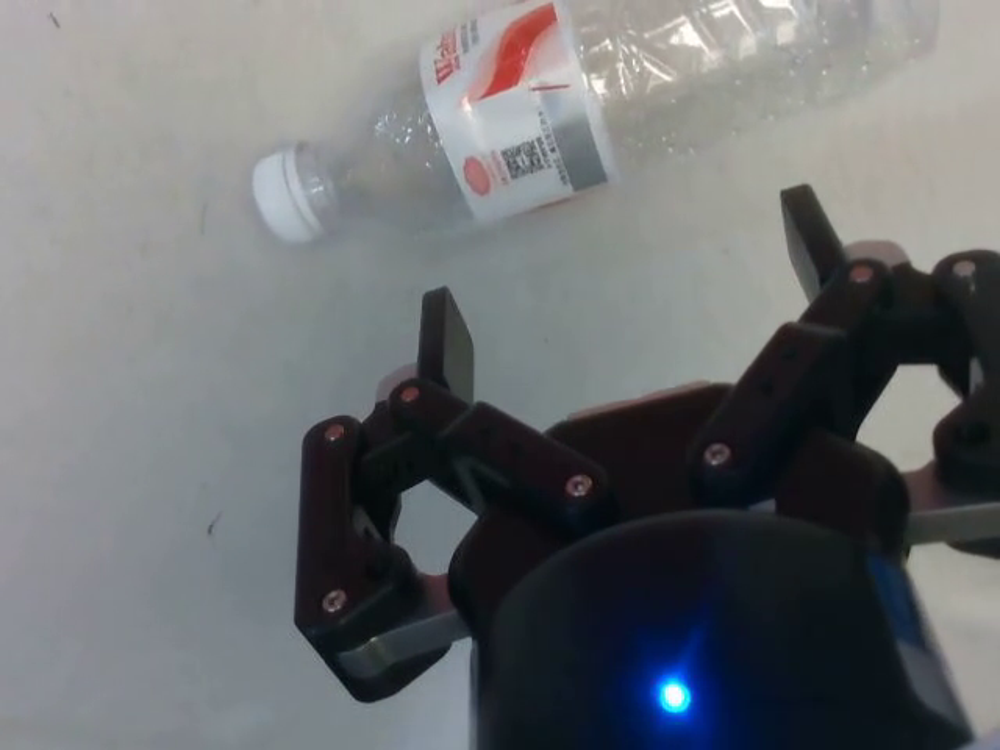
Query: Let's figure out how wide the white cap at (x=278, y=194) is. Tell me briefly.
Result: The real width of the white cap at (x=278, y=194) is roughly 1.7 centimetres.
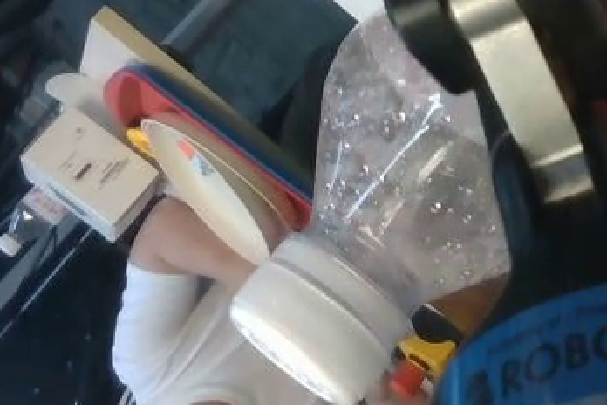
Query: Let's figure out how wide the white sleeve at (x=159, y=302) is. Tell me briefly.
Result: The real width of the white sleeve at (x=159, y=302) is roughly 10.4 centimetres.
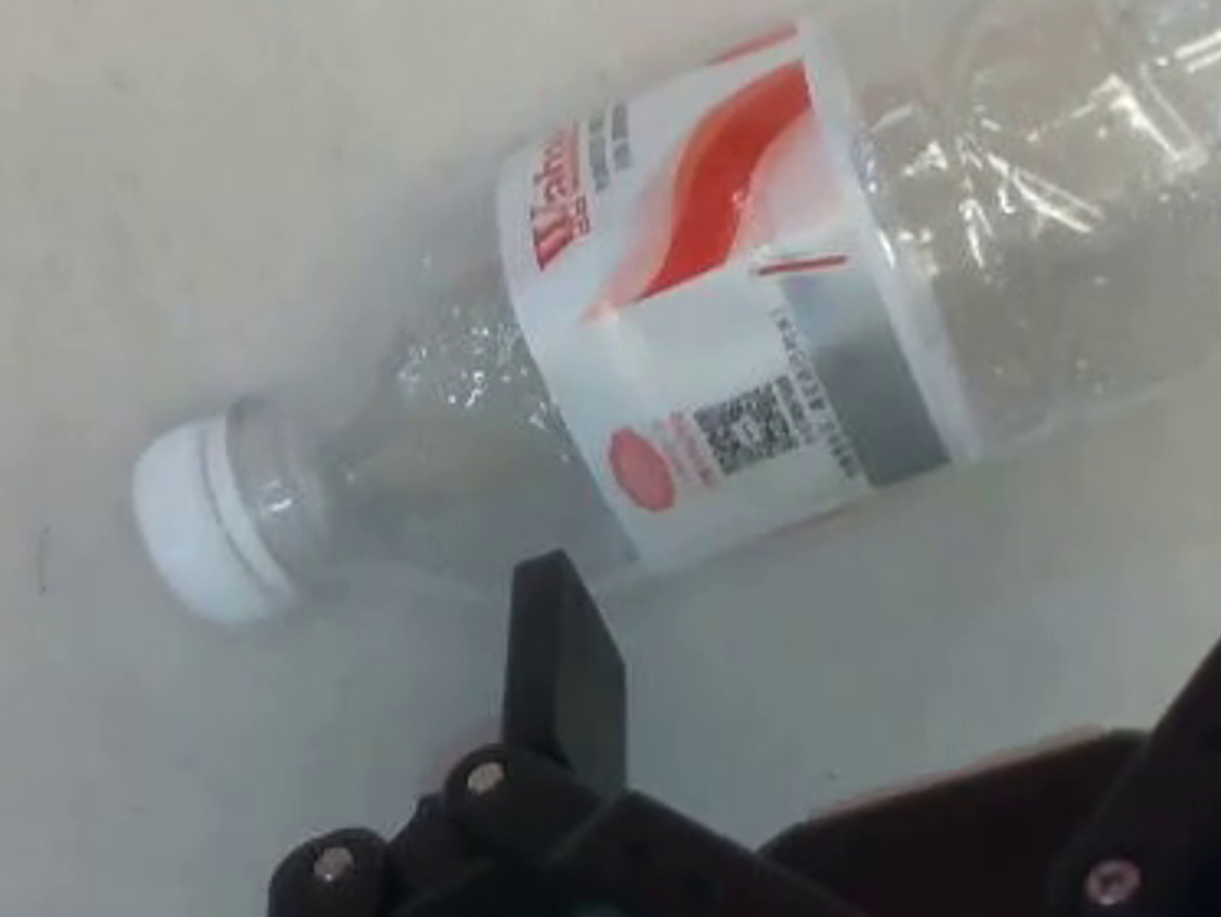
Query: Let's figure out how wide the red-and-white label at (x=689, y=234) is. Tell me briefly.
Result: The real width of the red-and-white label at (x=689, y=234) is roughly 4.7 centimetres.
